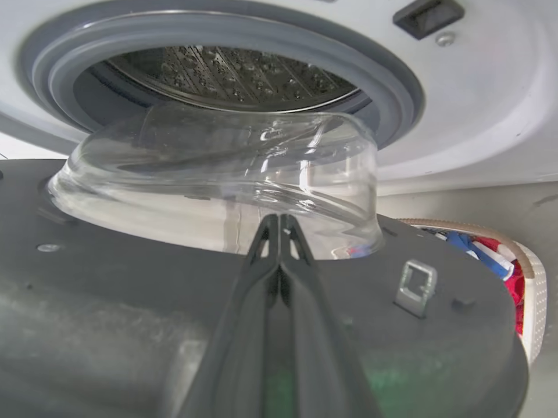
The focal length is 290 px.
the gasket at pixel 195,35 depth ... 0.144 m
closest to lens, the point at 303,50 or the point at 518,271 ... the point at 303,50
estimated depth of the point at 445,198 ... 0.567 m
